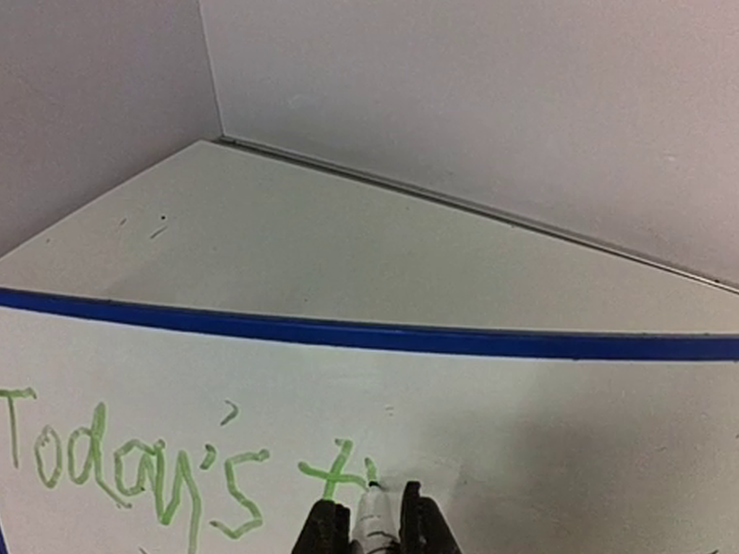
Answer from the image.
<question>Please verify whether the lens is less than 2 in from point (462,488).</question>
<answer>no</answer>
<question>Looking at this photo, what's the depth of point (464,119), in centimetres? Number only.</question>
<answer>56.1</answer>
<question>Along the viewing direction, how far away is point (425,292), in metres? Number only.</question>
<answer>0.464</answer>
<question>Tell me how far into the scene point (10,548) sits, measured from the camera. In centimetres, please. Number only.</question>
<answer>18.0</answer>
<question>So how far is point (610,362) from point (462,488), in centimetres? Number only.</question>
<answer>4.9</answer>
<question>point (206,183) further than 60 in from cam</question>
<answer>no</answer>
